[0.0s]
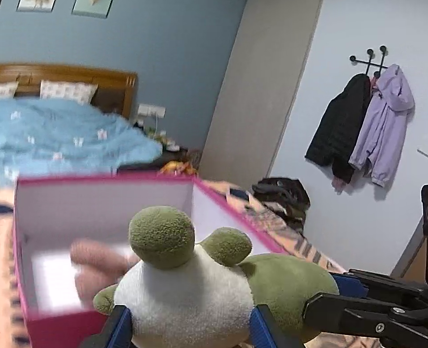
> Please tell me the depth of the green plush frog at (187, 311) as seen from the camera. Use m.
0.10m.
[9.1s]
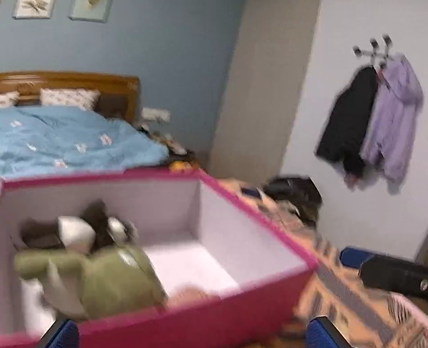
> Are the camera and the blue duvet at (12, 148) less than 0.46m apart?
No.
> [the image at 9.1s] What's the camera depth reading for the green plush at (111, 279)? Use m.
0.17m.
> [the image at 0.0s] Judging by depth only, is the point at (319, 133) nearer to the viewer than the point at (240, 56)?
Yes.
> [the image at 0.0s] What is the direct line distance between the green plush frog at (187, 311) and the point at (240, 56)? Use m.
2.63m.
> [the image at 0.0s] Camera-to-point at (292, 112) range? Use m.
1.99m.
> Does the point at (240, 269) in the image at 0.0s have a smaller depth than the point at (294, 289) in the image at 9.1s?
Yes.
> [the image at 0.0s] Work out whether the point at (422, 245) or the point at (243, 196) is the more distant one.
The point at (422, 245).
